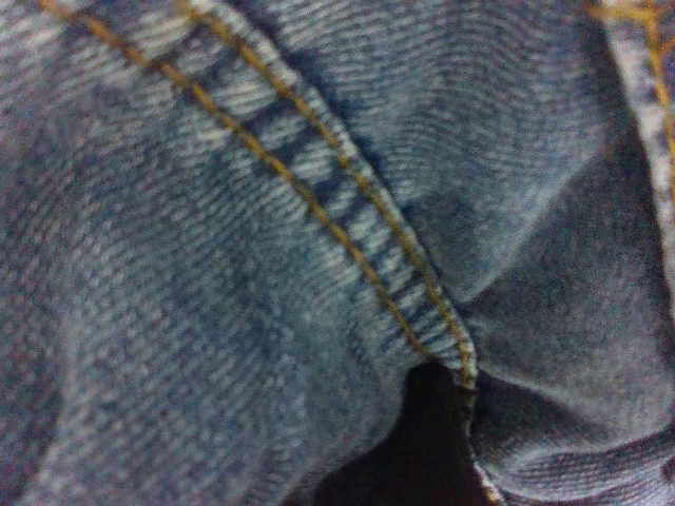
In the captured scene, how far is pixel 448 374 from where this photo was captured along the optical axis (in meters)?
0.111

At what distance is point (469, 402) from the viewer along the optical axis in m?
0.116

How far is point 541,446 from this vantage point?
0.371 feet

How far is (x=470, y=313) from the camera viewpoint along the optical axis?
110mm

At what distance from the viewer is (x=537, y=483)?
0.389ft

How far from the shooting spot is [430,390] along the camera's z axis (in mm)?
108

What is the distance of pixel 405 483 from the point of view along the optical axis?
84 mm

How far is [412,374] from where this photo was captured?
0.112 metres

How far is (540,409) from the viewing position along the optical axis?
0.371 ft
